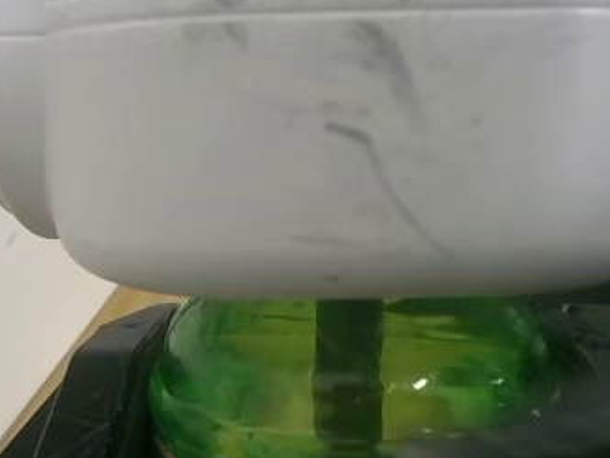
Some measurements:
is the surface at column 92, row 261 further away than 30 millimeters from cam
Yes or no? yes
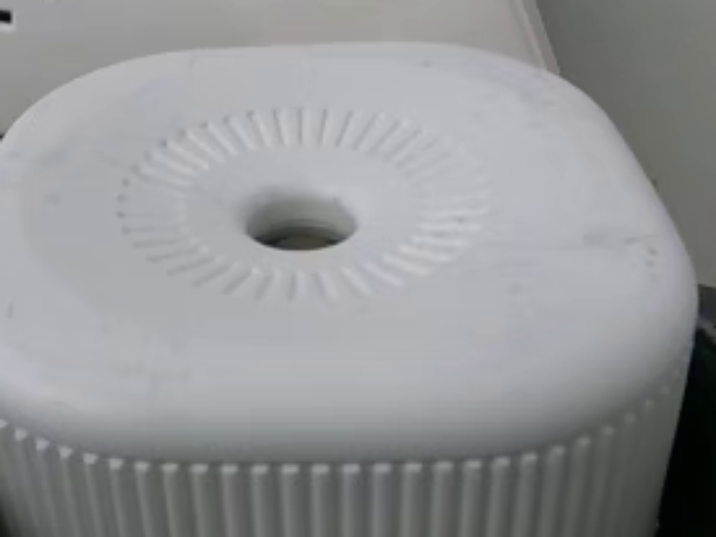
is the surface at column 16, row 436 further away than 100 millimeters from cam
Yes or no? no
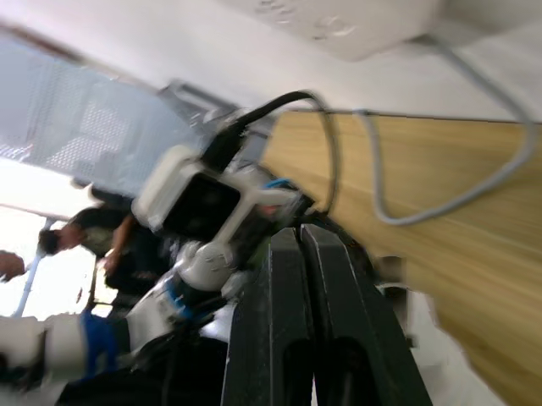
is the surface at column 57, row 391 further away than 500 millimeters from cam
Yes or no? no
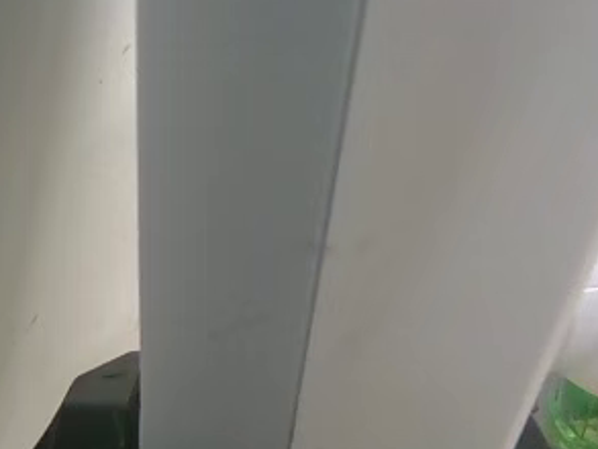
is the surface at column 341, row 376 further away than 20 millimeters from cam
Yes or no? yes
